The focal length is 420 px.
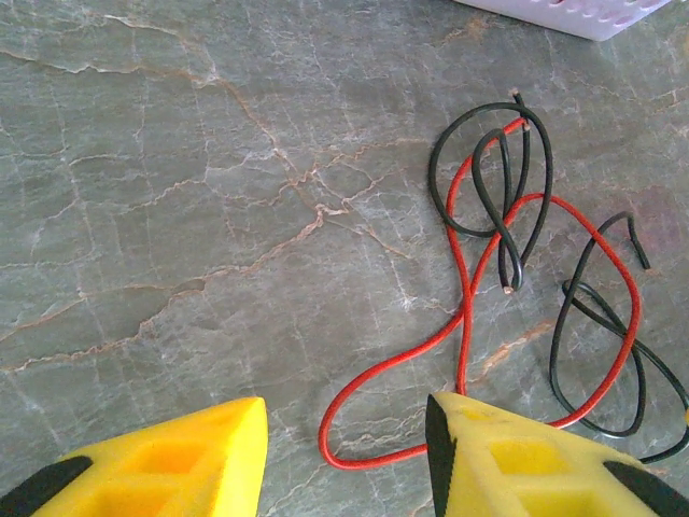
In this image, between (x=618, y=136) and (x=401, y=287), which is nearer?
(x=401, y=287)

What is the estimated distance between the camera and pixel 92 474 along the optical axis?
6.2 cm

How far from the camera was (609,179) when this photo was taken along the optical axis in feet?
0.860

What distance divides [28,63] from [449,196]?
170 millimetres

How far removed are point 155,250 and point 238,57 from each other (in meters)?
0.085

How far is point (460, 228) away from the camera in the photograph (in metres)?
0.198

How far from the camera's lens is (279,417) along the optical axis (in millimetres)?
150

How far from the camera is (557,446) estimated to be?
66 millimetres

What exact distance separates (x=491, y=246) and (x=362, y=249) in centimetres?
7.0

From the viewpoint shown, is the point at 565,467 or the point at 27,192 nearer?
the point at 565,467

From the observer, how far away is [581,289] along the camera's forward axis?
0.756 feet

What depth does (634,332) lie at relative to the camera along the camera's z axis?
23.1 cm

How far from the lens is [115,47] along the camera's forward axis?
149 mm

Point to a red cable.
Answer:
[465,312]

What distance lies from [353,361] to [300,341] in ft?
0.076

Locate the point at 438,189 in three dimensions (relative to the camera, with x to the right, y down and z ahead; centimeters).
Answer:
(4.7, -3.3, 20.1)

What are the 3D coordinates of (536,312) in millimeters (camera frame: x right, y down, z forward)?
(100, 27, 213)

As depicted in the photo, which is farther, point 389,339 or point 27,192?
point 389,339
